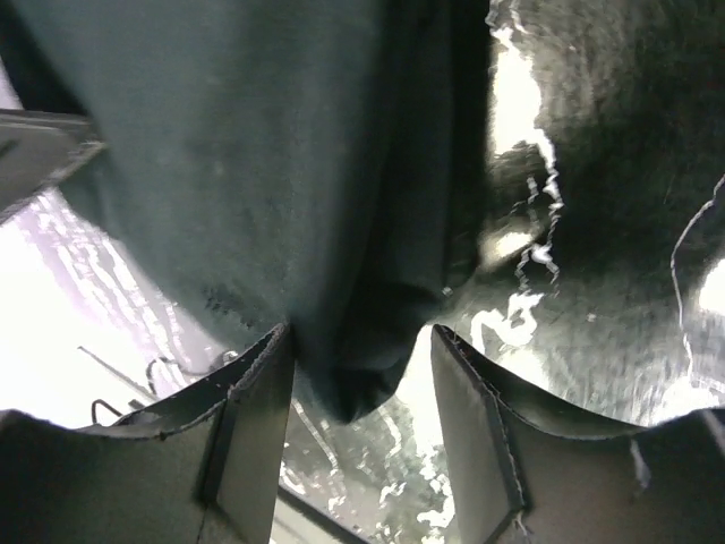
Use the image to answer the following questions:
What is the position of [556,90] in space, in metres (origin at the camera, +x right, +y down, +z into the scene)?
(0.046, -0.045, 0.106)

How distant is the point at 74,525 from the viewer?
0.043 metres

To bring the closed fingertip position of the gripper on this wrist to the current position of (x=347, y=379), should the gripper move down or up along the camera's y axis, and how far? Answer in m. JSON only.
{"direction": "down", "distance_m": 0.019}

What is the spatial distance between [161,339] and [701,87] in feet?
1.367

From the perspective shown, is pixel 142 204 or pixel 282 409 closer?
pixel 282 409

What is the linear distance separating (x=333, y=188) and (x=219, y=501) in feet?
0.295

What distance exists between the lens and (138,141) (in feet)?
0.680

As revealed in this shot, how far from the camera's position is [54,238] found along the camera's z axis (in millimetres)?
460

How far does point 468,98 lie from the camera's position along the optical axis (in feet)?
0.396

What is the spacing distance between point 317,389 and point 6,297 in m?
0.717

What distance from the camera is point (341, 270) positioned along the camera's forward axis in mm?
145

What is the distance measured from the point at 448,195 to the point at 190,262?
0.148m

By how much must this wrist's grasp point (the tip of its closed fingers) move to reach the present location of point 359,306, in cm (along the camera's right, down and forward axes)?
(-0.1, -0.9, 0.9)

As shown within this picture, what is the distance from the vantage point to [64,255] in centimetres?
47.1

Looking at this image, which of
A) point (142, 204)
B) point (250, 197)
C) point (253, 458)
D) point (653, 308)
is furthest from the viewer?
point (142, 204)

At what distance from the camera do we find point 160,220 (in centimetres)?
22.8

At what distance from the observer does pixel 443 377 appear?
0.126 meters

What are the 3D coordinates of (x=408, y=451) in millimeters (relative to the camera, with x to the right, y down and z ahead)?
(22, 92, 233)

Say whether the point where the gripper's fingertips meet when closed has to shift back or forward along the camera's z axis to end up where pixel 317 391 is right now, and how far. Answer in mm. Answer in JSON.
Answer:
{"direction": "forward", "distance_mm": 20}

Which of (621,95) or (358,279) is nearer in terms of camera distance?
(621,95)

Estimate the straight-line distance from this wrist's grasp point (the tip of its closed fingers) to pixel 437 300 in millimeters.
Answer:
32

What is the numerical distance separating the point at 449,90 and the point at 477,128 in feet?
0.043

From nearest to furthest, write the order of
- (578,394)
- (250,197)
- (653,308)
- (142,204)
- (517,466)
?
(517,466), (653,308), (578,394), (250,197), (142,204)

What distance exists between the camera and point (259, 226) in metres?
0.184

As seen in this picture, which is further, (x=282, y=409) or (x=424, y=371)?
(x=424, y=371)

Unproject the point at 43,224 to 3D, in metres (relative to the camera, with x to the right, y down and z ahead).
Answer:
(-0.341, -0.055, 0.462)

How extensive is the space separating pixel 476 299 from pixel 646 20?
90 mm
